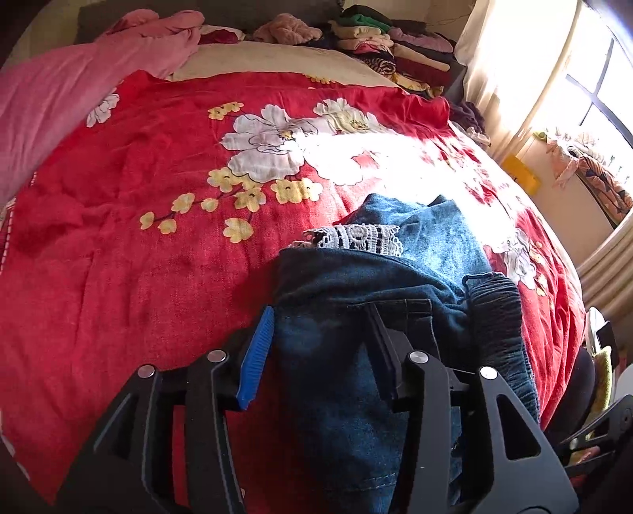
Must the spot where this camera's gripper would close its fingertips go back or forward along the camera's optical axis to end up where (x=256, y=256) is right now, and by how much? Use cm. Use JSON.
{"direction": "forward", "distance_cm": 2.8}

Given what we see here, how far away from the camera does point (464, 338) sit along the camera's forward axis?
105mm

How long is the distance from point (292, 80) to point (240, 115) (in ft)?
0.694

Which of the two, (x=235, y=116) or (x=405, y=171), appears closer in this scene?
(x=235, y=116)

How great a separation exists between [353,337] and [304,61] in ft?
3.333

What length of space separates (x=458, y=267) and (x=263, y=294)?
149 millimetres

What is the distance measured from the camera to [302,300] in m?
0.123

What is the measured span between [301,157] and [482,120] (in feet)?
5.736

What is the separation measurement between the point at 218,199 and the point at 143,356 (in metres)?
0.129

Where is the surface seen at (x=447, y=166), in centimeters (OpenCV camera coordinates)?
(22.1, -14.5, 34.8)

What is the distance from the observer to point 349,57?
1.083m

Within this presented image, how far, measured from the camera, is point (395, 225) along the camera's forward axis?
17.5cm

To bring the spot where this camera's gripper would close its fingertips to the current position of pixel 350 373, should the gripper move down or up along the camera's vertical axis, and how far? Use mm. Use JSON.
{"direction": "down", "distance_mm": 21}

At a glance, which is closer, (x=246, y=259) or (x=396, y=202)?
(x=246, y=259)

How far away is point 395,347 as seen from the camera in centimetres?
8.0

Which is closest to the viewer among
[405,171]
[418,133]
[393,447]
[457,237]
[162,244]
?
[393,447]

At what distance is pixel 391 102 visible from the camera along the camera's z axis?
419mm

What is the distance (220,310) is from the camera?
0.131 metres

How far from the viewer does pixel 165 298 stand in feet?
0.414

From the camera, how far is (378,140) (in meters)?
0.307

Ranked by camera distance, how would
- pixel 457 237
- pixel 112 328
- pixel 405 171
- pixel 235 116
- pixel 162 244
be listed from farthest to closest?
pixel 405 171 → pixel 235 116 → pixel 457 237 → pixel 162 244 → pixel 112 328

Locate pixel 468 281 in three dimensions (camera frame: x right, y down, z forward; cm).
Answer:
(9.2, 1.7, 12.5)

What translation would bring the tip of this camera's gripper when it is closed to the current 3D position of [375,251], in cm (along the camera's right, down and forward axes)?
(3.6, -3.5, 1.4)

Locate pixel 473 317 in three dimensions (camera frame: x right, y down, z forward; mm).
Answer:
(86, 36, 109)

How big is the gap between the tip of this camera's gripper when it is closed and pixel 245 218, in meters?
0.090

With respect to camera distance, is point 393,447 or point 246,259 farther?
point 246,259

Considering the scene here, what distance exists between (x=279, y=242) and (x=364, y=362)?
3.92 inches
